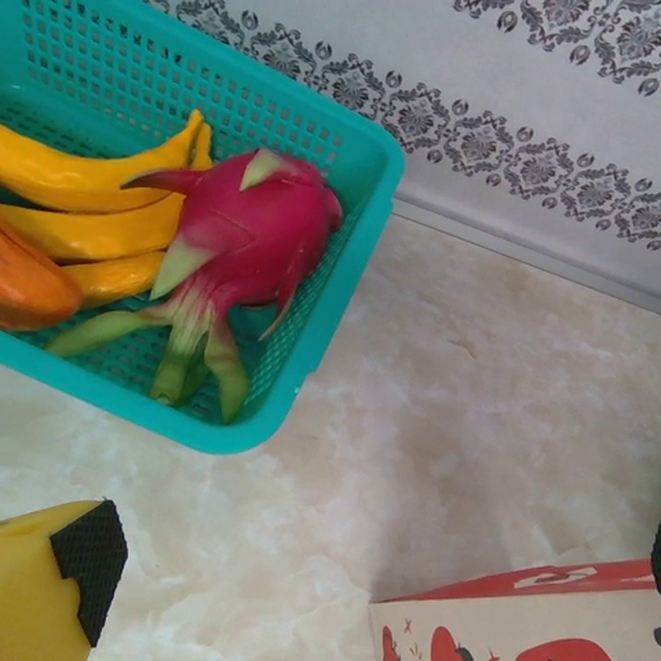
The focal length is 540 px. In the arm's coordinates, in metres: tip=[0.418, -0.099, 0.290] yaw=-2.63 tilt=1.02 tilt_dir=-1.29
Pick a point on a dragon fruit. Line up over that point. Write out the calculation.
Dragon fruit: pixel (249, 227)
Spot straight below the gripper: (225, 613)
Error right in the image ~ -0.026 m (measured parallel to the ground, though from here the point appears right of the landing spot)
Error up in the image ~ 0.204 m
Image right, in the arm's axes = (cos(yaw), sin(yaw)) = (cos(-2.63), sin(-2.63)) = (-0.872, -0.490)
Image up, in the arm's axes = (-sin(yaw), cos(yaw)) = (0.490, -0.872)
Move = error right * image right + error up * image up = -0.026 * (-0.872, -0.490) + 0.204 * (0.490, -0.872) = (0.123, -0.165) m
Goal = tip + move = (0.418, -0.099) + (0.123, -0.165) = (0.541, -0.264) m
Distance to move = sqrt(0.123**2 + (-0.165)**2) = 0.206 m
Lined up already (within 0.02 m)? 0.206 >= 0.02, so no
